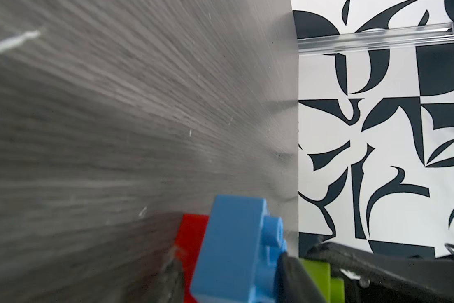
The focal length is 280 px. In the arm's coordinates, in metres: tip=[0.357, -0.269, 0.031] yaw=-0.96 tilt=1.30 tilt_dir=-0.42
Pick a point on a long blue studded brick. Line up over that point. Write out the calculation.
Long blue studded brick: at (243, 245)
Spot straight below the gripper: (196, 269)
Gap right in the image ≈ -0.010 m, ignoring height (the point only appears right of the landing spot because of the viewpoint)
Gap up in the image ≈ 0.014 m
Image right, in the arm's axes = (cos(yaw), sin(yaw)) = (cos(-0.96), sin(-0.96)) = (0.574, -0.819)
Image up, in the arm's axes = (-sin(yaw), cos(yaw)) = (0.819, 0.574)
Move = gap right × image right + gap up × image up = -0.010 × (0.574, -0.819) + 0.014 × (0.819, 0.574) = (0.006, 0.016) m
Goal = tip + move = (0.357, -0.269) + (0.006, 0.016) = (0.363, -0.253) m
Distance to move = √(0.006² + 0.016²) = 0.017 m
Lined up to begin with (within 0.02 m)? 0.017 < 0.02, so yes
